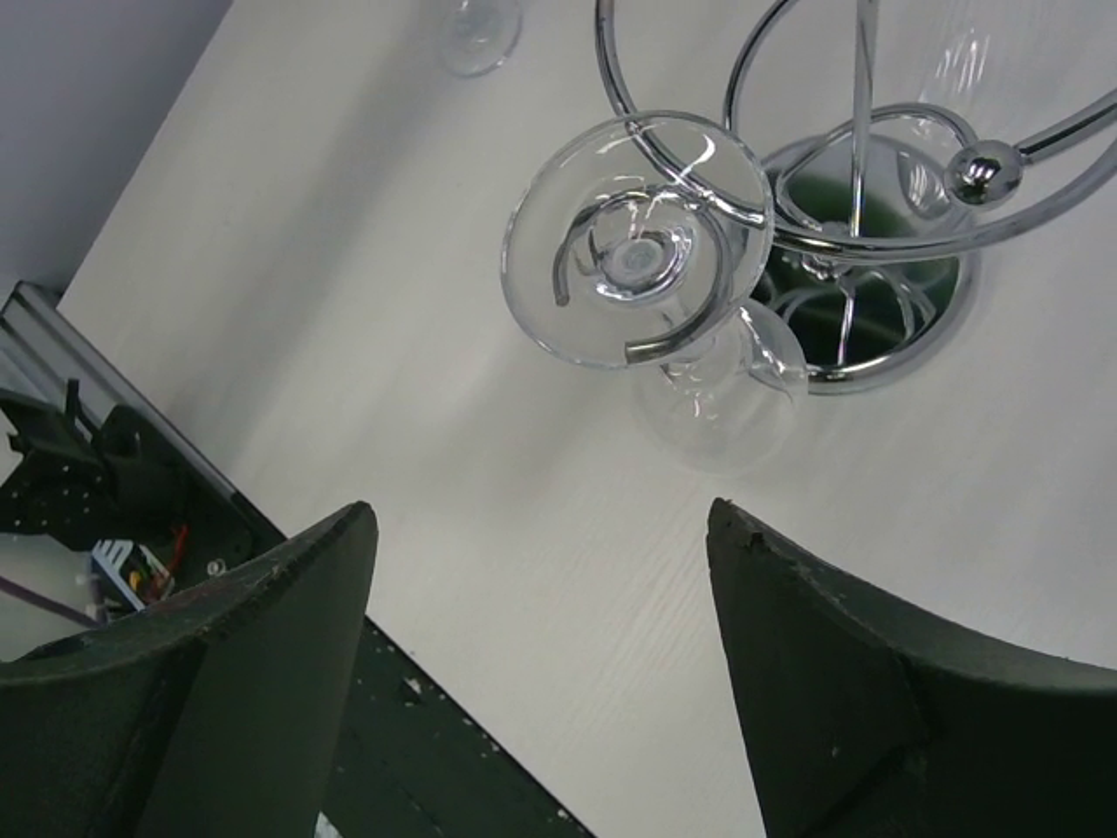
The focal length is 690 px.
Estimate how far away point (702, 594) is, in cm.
38.6
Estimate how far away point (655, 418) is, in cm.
41.2
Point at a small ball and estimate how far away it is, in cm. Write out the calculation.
Location: (986, 170)
Opposite edges: (985, 140), (985, 206)
Apparent size = 206 - 140 = 66 px
True size ≈ 1.3 cm
Distance from the camera = focal length × true size / apparent size = 690 × 1.3 / 66 = 13.6 cm
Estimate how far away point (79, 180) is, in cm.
64.9
